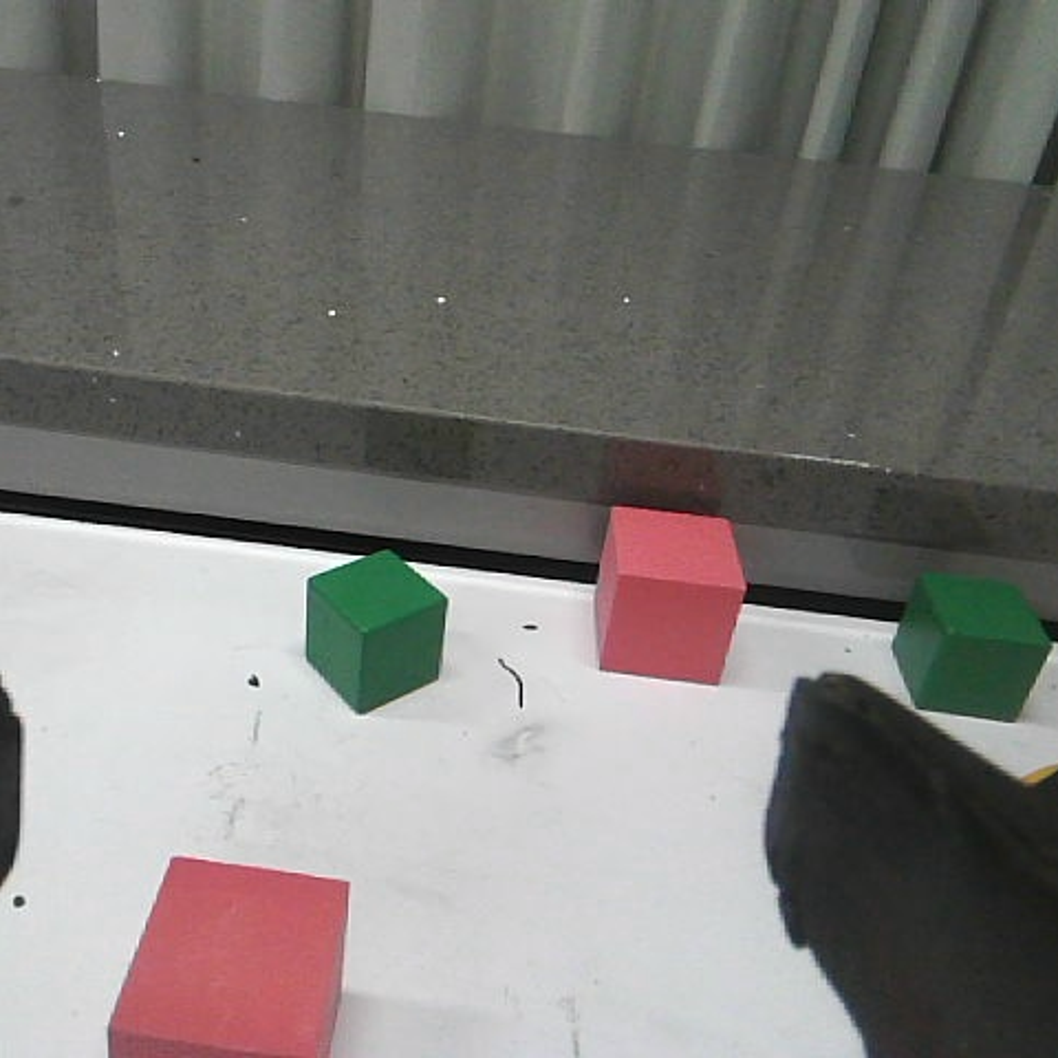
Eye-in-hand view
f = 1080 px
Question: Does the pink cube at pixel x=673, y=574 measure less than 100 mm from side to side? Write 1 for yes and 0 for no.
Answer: 1

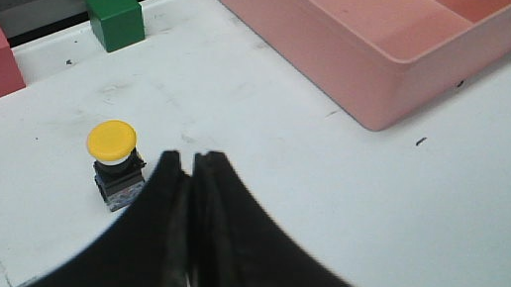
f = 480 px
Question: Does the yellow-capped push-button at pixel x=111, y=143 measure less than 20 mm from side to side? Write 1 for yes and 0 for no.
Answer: 0

